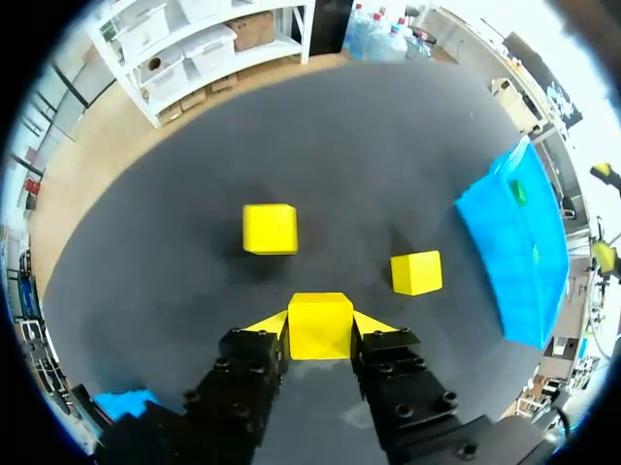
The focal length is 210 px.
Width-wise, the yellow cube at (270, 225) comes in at 3.4 centimetres.
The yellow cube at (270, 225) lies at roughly 12.7 centimetres from the camera.
